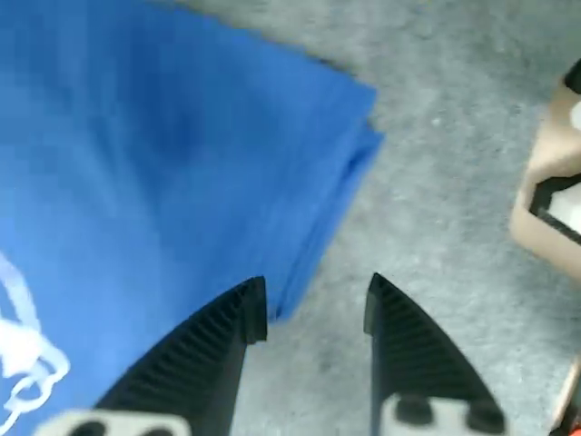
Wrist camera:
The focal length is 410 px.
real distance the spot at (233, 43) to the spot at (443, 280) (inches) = 5.5
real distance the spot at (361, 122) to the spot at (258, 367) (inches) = 5.3
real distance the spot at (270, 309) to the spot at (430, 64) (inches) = 5.1
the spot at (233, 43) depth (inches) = 6.2
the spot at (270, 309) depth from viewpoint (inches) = 8.0
